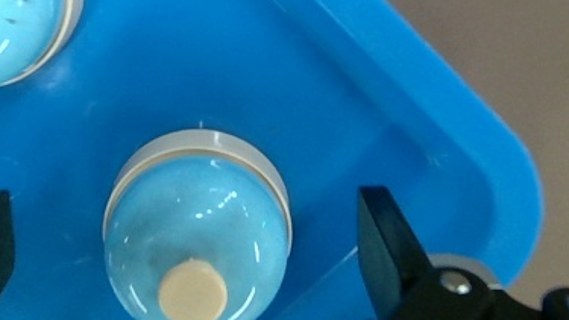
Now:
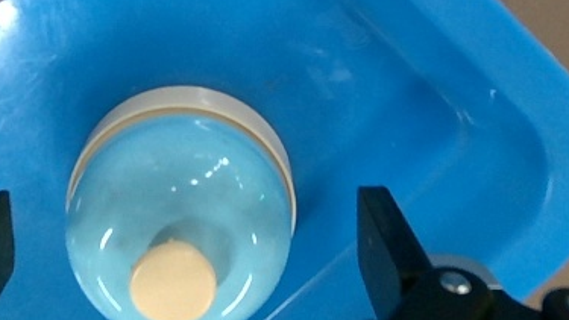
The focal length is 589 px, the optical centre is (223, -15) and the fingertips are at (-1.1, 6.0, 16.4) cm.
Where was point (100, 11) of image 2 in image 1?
[134, 66]
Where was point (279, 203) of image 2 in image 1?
[278, 230]
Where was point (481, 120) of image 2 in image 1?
[442, 162]
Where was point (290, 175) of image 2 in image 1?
[287, 205]
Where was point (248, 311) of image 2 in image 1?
[251, 318]
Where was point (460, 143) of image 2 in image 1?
[428, 178]
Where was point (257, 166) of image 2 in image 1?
[260, 198]
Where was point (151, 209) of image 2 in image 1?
[175, 233]
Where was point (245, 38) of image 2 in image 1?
[251, 91]
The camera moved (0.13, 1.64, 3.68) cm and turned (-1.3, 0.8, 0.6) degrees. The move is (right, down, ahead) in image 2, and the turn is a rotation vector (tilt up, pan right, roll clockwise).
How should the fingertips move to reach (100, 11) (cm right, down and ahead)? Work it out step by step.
Match in image 1: (134, 66)
Lens distortion: small
Corrected for the turn = (134, 66) rotated by (1.3, -0.8, -0.6) degrees = (127, 54)
Parallax in y = 54 − 11 = 43 px
Pixels from centre = 54 − (-15) = 69 px
Depth = (focal length × move down − pixels from centre × move ahead) ÷ parallax = (589 × 1.64 − 69 × 3.68) ÷ 43 = (965.96 − 253.92) ÷ 43 = 712.04 ÷ 43 = 16.6 cm
Right of the camera = (x − centre x) × depth ÷ focal length = (100 − 223) × 16.6 ÷ 589 = -3.5 cm
Down from the camera = (y − centre y) × depth ÷ focal length = (11 − (-15)) × 16.6 ÷ 589 = 0.7 cm
From the fingertips = (right, down, depth) − fingertips = (-3.5, 0.7, 16.6) − (-1.1, 6.0, 16.4) = (-2.4, -5.3, 0.2) cm
Between the fingers? no
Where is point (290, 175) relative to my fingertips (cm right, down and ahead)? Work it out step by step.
Match in image 1: (287, 205)
Lens distortion: small, but the parallax is too slight for a reliable depth
Depth by eye ≈ 17.1 cm
Right of the camera = (x − centre x) × depth ÷ focal length = (290 − 223) × 17.1 ÷ 589 = 1.9 cm
Down from the camera = (y − centre y) × depth ÷ focal length = (175 − (-15)) × 17.1 ÷ 589 = 5.5 cm
From the fingertips = (right, down, depth) − fingertips = (1.9, 5.5, 17.1) − (-1.1, 6.0, 16.4) = (3.0, -0.5, 0.7) cm
Between the fingers? maybe
